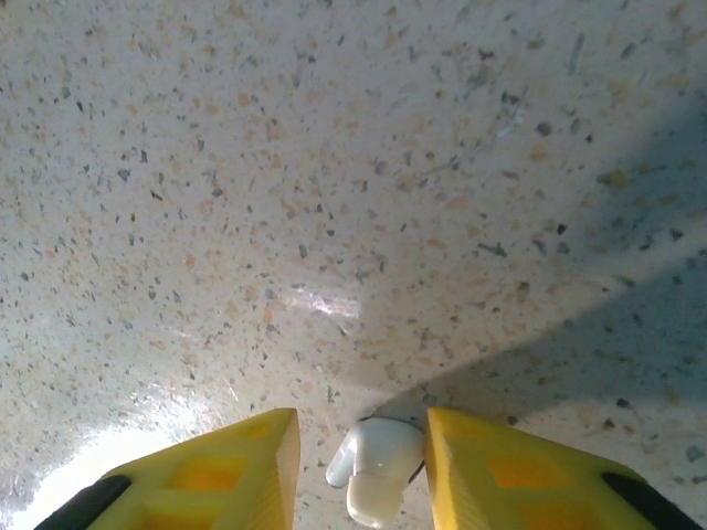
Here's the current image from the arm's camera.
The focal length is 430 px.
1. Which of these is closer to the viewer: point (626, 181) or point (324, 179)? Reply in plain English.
Looks like point (626, 181).
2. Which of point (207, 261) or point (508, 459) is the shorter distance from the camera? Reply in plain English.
Point (508, 459) is in front.
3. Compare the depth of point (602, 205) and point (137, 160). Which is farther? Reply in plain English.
Point (137, 160).
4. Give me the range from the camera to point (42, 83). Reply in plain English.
Depth: 11.8 cm.
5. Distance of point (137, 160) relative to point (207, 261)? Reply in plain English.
Around 3.2 cm.
